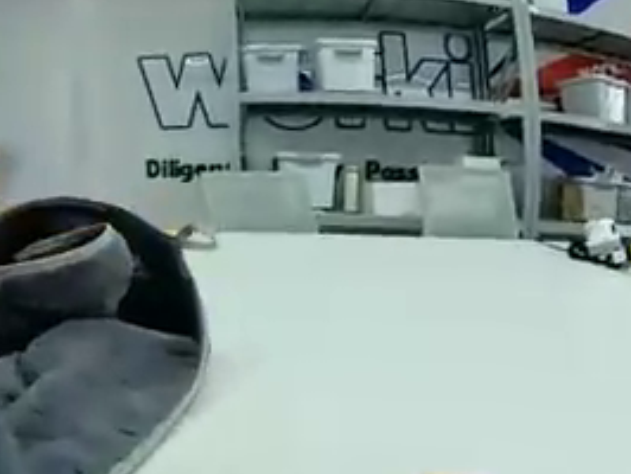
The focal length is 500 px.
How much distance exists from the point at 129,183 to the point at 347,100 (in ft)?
4.611

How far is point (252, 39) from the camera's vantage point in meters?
2.741

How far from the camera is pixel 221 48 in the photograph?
2.777 m

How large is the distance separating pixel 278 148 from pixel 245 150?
0.194 meters

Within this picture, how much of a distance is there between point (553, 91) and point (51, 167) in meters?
3.207

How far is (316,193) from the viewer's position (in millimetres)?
2462

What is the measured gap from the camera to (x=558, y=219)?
2.684 m

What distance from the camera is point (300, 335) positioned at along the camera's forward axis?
1.617ft

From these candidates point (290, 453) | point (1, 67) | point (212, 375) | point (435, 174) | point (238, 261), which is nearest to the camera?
point (290, 453)

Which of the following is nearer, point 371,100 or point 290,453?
point 290,453

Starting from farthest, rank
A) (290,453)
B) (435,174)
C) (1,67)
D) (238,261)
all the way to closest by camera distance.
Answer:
1. (1,67)
2. (435,174)
3. (238,261)
4. (290,453)

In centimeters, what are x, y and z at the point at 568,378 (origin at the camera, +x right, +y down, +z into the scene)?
(23.2, 11.7, 39.2)

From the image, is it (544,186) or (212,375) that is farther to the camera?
(544,186)

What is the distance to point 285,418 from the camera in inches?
12.54

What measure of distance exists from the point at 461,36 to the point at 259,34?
1272 mm

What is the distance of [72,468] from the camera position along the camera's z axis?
20.6 centimetres

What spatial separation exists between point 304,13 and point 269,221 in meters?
1.501

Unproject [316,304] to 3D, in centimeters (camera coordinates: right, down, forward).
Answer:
(0.3, 8.2, 61.1)

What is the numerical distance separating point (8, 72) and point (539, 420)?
314.4cm

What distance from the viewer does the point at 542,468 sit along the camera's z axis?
0.260m

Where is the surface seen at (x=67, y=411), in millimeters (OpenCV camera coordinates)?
(-140, 105, 254)

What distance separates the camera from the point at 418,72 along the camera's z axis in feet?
9.547
